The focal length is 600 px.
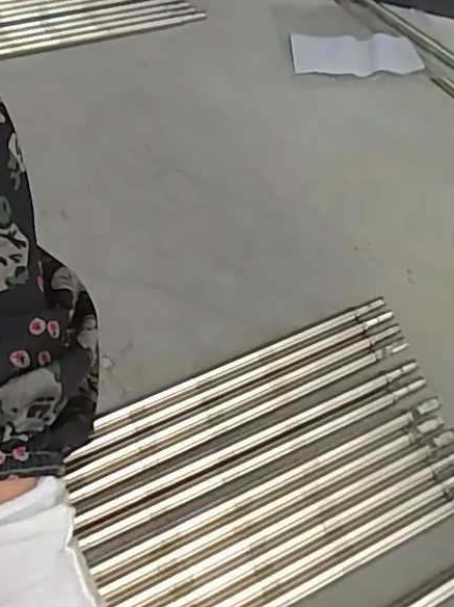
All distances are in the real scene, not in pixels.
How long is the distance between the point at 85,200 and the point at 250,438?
0.537ft

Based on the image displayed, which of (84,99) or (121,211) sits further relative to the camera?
(84,99)

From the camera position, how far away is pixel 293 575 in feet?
0.892

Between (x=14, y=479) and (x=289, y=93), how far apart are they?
1.013 feet

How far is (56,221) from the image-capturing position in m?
0.339

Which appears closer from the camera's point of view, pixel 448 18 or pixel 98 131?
pixel 98 131

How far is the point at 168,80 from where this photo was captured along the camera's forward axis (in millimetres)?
416

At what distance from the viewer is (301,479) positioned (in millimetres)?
290

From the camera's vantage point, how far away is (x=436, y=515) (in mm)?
296

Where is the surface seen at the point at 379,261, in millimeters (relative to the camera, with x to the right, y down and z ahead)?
(88, -26, 358)

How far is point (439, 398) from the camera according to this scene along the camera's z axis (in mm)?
320

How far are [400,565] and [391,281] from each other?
0.465 ft

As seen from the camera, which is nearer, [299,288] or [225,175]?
[299,288]

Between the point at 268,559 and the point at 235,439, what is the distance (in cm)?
5.0

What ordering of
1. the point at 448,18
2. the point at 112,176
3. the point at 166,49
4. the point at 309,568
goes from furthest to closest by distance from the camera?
the point at 448,18 → the point at 166,49 → the point at 112,176 → the point at 309,568

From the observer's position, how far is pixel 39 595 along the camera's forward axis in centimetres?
21.9

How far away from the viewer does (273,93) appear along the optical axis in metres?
0.411

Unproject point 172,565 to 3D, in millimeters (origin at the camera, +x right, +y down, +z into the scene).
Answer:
(-23, 105, 265)

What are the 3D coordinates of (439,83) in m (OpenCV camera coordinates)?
(0.154, -0.159, 0.431)

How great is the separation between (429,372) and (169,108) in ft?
0.751

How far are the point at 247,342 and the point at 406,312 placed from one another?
0.092m

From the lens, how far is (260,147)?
0.383m

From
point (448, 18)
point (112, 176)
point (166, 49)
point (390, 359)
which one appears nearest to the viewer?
point (390, 359)
